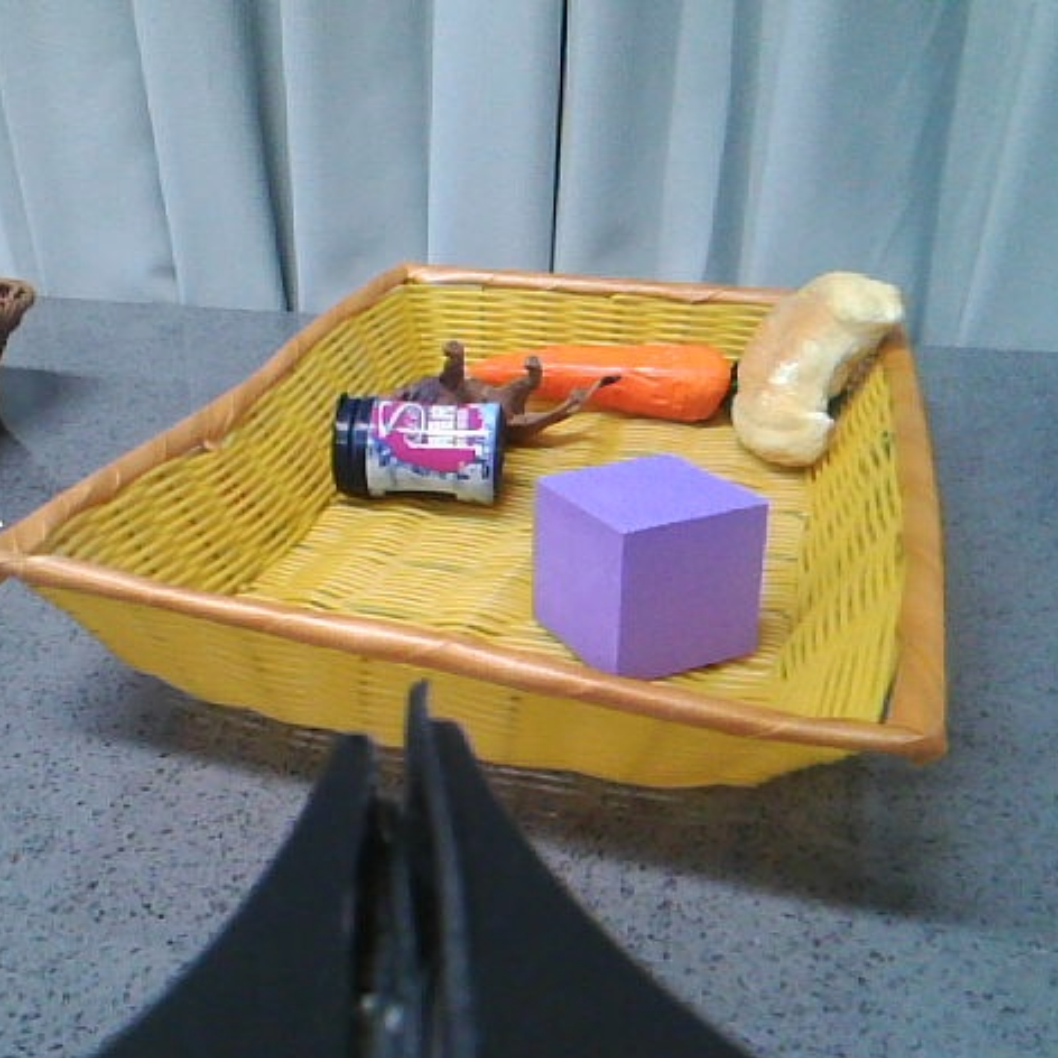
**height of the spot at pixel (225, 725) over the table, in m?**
0.000 m

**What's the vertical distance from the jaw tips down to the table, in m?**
0.175 m

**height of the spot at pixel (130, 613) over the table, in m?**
0.065 m

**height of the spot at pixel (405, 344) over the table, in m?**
0.040 m

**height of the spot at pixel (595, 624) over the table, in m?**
0.033 m

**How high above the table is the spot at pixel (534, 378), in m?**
0.037 m

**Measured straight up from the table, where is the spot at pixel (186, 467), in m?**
0.057 m

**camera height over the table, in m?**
0.258 m

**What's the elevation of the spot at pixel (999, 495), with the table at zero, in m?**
0.000 m

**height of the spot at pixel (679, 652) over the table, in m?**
0.023 m

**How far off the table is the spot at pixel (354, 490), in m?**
0.017 m

